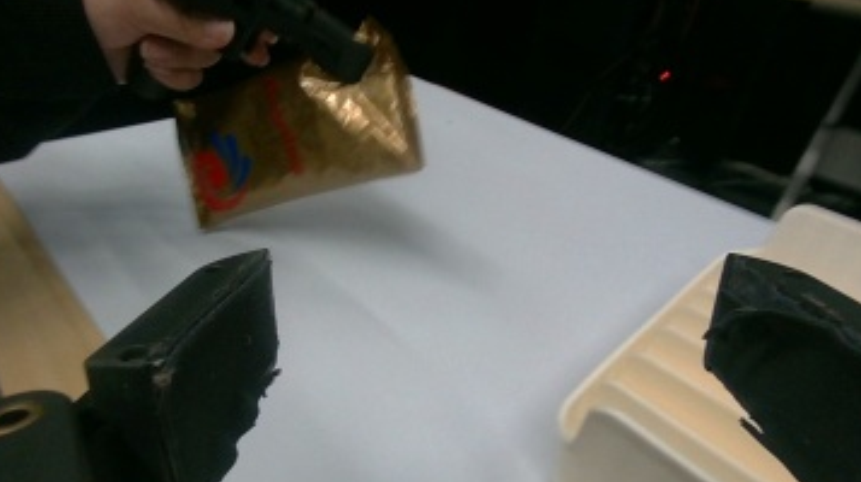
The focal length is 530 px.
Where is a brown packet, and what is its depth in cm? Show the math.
Position in the image: (290, 136)
Edge pixels: (280, 64), (315, 192)
Size in the image = sqrt((315 - 280)^2 + (192 - 64)^2) = 133 px
True size ≈ 8.5 cm
Depth = focal length * true size / size in the image = 530 * 8.5 / 133 = 33.9 cm
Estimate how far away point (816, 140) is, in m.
1.498
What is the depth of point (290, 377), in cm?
29.9
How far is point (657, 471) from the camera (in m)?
0.177
